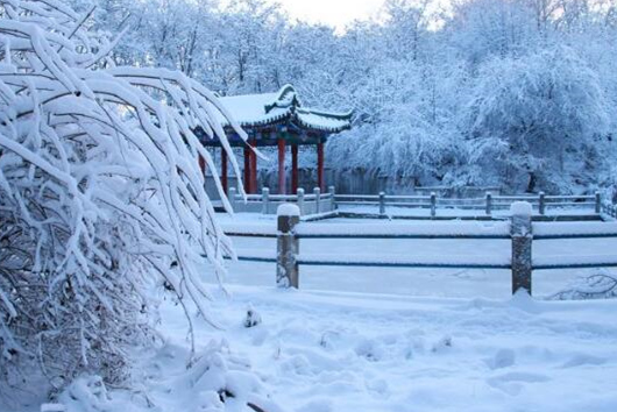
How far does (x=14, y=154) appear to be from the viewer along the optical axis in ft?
7.56

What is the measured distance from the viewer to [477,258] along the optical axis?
5.34 m

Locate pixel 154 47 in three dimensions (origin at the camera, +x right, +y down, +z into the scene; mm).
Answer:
(-9390, -9673, 35612)

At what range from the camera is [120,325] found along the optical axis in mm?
2790

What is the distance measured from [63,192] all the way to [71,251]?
270 millimetres

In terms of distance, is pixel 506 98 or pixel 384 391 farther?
pixel 506 98

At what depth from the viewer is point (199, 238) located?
283 centimetres

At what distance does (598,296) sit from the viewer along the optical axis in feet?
18.2

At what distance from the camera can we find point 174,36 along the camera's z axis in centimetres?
3588

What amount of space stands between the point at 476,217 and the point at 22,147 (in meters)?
18.2

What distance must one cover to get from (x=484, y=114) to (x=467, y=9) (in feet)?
39.8

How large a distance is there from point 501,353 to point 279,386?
1.49m

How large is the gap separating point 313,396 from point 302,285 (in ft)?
16.0

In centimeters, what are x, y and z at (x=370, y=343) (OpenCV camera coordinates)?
(41, 90, 384)

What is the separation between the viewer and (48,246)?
2.39 meters

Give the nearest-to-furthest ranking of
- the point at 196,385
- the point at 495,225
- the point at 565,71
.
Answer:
the point at 196,385
the point at 495,225
the point at 565,71

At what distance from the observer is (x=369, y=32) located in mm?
36546

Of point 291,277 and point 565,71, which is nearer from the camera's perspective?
point 291,277

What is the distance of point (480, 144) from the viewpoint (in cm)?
2461

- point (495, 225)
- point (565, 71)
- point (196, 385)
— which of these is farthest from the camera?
point (565, 71)

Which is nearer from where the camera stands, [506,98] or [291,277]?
[291,277]

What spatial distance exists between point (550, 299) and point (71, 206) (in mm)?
4563

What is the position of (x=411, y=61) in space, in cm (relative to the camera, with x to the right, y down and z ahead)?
(542, -763, 3103)
